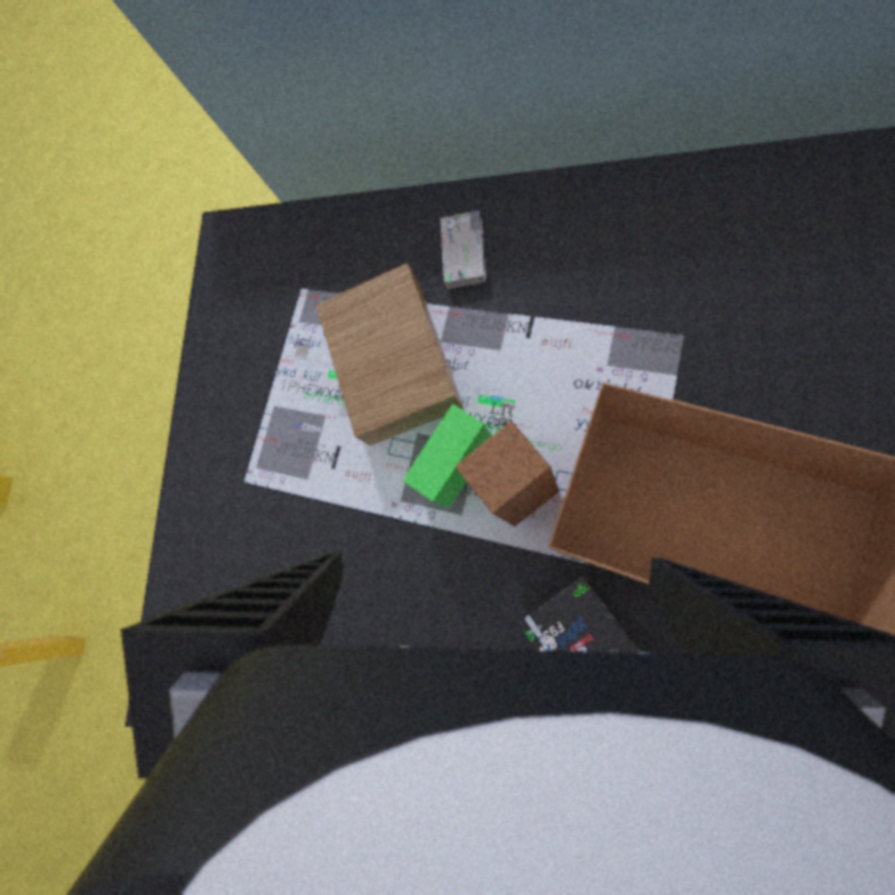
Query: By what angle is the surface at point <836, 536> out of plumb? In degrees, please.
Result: 90°
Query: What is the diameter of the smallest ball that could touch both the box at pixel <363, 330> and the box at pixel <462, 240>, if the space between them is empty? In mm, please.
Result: 29 millimetres
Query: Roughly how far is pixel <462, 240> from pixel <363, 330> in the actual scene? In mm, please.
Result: 159 millimetres
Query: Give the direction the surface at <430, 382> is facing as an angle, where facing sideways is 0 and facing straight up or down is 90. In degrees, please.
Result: 90°
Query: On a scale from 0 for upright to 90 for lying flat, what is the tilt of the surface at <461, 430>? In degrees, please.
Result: 90°
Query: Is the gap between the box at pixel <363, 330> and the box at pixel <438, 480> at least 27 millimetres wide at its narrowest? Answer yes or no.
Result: no
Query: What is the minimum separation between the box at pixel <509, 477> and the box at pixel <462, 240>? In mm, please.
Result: 212 millimetres
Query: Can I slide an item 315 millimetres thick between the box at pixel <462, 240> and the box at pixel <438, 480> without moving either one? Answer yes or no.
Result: no
